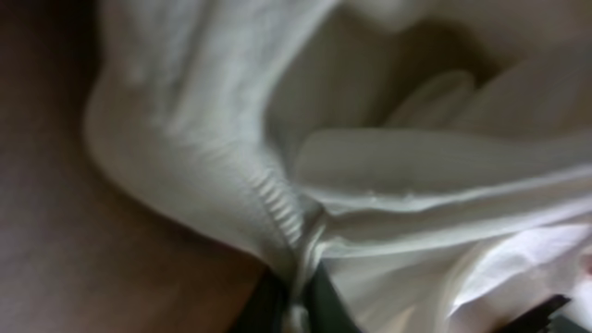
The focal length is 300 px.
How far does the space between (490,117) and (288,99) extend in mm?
79

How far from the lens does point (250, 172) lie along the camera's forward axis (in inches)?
3.39

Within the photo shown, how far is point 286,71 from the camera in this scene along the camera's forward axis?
81mm

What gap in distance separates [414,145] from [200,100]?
0.071 meters

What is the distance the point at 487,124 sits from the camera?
4.36 inches

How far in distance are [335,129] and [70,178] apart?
72mm

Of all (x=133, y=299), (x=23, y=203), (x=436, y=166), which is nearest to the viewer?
(x=23, y=203)

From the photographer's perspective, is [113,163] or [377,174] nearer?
[113,163]

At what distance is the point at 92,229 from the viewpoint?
0.068m

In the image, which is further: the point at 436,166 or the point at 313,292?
the point at 436,166

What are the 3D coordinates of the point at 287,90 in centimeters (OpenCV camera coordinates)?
(-0.3, -2.2, 8.4)

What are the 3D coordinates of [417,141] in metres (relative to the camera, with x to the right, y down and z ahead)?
(0.042, -0.009, 0.103)

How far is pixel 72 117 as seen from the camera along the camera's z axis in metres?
0.061

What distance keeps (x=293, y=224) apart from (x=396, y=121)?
0.167 ft

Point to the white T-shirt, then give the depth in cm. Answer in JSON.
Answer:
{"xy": [371, 166], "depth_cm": 9.7}

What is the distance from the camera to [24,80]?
55 millimetres

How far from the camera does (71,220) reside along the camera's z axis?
0.065m

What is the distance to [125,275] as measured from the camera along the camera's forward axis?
0.077 meters
